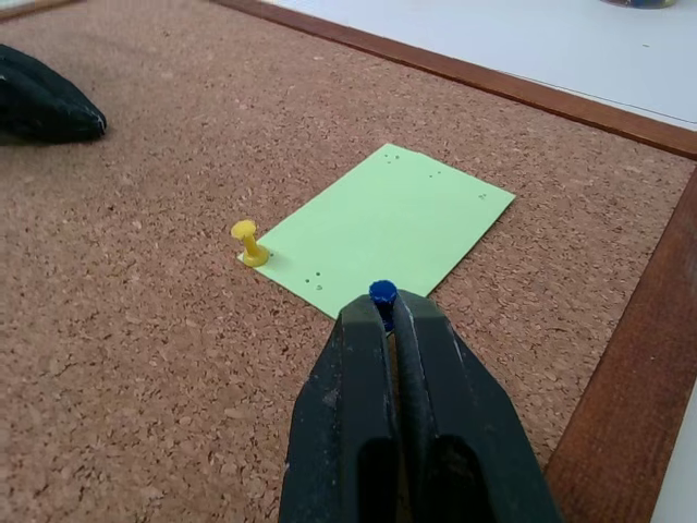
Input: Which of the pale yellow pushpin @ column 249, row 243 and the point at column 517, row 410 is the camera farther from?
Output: the pale yellow pushpin @ column 249, row 243
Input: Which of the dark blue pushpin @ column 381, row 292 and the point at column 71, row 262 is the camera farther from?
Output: the point at column 71, row 262
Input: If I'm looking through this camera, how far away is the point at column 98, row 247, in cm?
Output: 12.9 centimeters
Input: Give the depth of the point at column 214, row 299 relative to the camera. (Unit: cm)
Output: 11.5 centimeters
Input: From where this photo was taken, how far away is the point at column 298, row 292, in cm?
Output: 11.6 centimeters
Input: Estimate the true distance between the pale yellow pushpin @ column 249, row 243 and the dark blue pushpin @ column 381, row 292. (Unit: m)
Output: 0.041 meters
